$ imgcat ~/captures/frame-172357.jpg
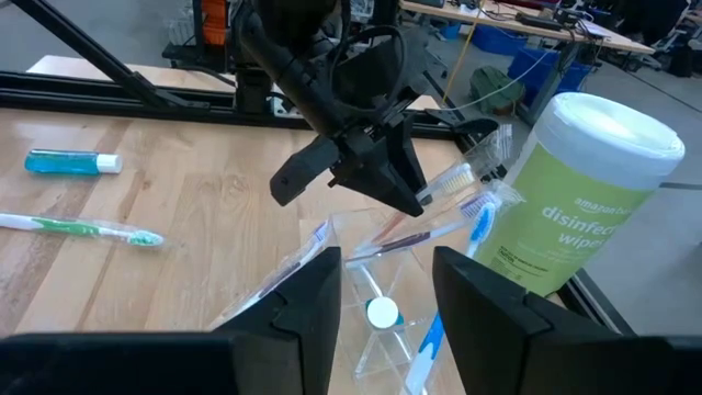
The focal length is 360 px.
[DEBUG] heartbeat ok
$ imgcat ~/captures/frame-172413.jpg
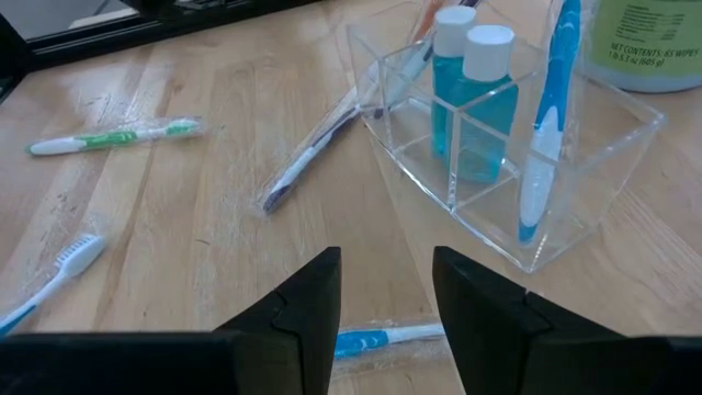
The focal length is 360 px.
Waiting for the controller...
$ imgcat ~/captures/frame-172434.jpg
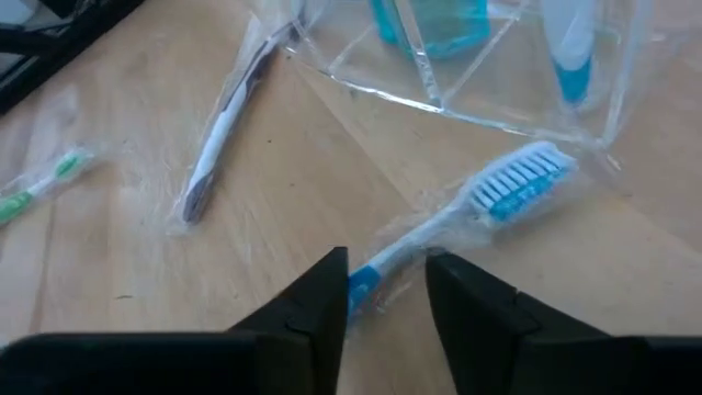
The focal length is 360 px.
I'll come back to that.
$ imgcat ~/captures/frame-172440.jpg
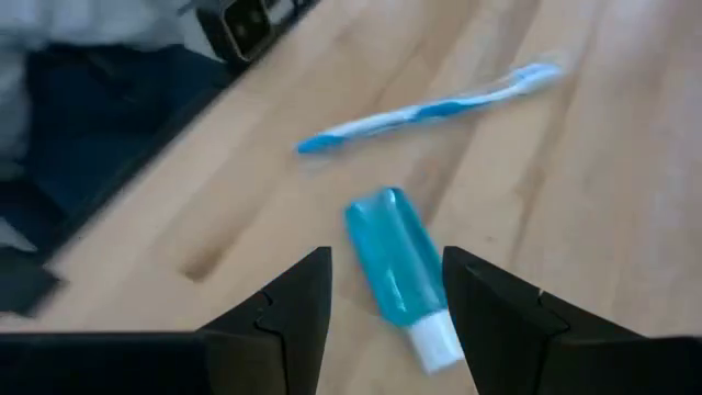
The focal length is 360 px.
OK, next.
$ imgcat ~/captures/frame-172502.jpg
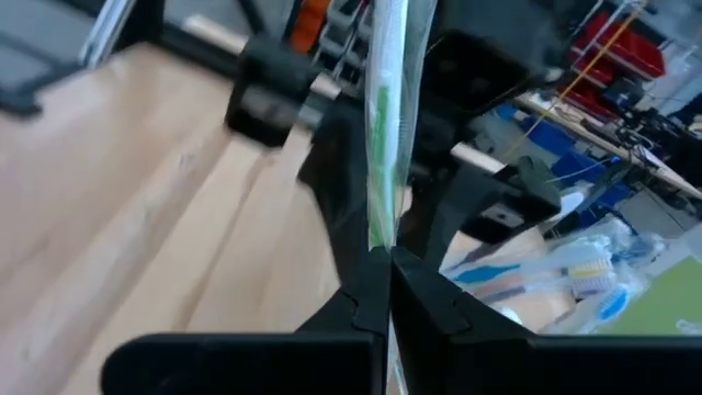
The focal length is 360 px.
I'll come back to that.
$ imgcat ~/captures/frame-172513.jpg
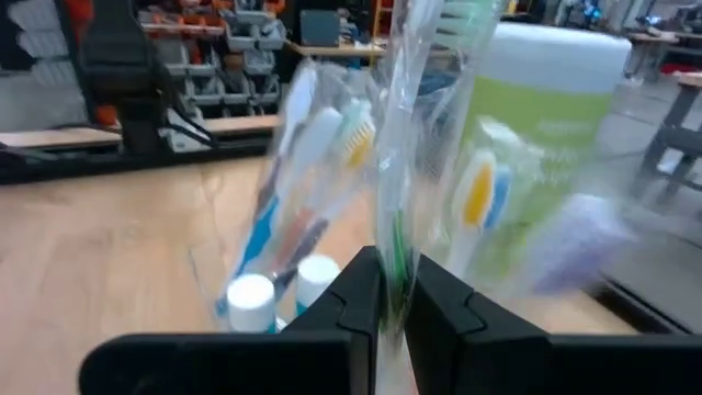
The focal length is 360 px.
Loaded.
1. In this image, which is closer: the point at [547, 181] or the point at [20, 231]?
point at [547, 181]
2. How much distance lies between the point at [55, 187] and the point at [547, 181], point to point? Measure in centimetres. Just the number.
51.7
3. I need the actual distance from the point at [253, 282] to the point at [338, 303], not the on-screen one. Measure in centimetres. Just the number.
12.3
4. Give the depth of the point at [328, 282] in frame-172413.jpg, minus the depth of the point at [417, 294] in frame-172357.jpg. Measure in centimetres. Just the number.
-30.4
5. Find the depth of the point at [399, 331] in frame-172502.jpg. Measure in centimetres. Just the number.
8.9
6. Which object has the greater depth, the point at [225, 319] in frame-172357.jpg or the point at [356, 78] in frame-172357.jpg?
point at [225, 319] in frame-172357.jpg
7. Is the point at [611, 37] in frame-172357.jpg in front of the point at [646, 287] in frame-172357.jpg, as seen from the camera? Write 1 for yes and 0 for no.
0
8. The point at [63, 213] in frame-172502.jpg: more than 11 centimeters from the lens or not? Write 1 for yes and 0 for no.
1
